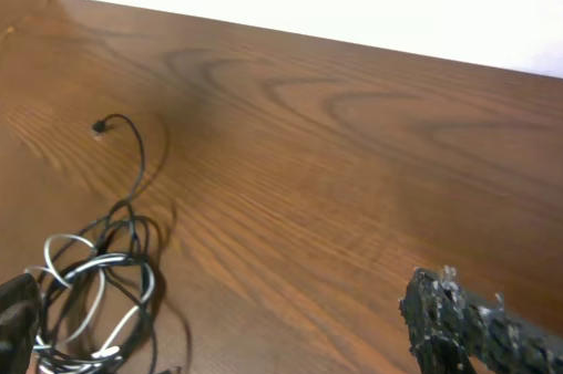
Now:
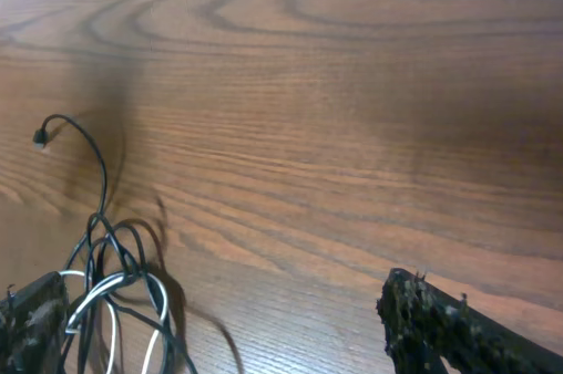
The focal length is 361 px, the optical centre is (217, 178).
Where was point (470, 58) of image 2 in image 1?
[442, 194]
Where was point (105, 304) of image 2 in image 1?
[99, 275]
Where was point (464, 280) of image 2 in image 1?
[381, 351]
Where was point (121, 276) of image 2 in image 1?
[123, 256]
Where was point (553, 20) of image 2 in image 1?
[505, 190]
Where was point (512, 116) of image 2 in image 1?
[456, 246]
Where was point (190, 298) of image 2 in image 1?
[169, 294]
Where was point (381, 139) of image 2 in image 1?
[359, 228]
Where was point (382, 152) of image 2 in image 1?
[357, 237]
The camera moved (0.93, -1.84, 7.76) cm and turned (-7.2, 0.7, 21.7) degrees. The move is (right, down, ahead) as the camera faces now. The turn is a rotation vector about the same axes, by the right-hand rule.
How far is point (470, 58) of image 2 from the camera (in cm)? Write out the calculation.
In image 1: (442, 194)
Lens distortion: small
Corrected for the turn = (442, 194) rotated by (7.2, -0.7, -21.7) degrees = (421, 65)
Shift in x = 421 − 470 = -49 px
Pixels from centre = 421 − 217 = 204 px
Depth = (focal length × move right − pixels from centre × move ahead) / shift = (361 × 0.93 − 204 × 7.76) / (-49) = (335.73 − 1583.04) / (-49) = -1247.31 / (-49) = 25.5 cm
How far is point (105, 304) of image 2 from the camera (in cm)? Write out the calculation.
In image 1: (99, 275)
Lens distortion: small
Corrected for the turn = (99, 275) rotated by (7.2, -0.7, -21.7) degrees = (133, 265)
Shift in y = 265 − 304 = -39 px
Pixels from centre = 265 − 178 = 87 px
Depth = (focal length × move down − pixels from centre × move ahead) / shift = (361 × (-1.84) − 87 × 7.76) / (-39) = (-664.24 − 675.12) / (-39) = -1339.36 / (-39) = 34.3 cm
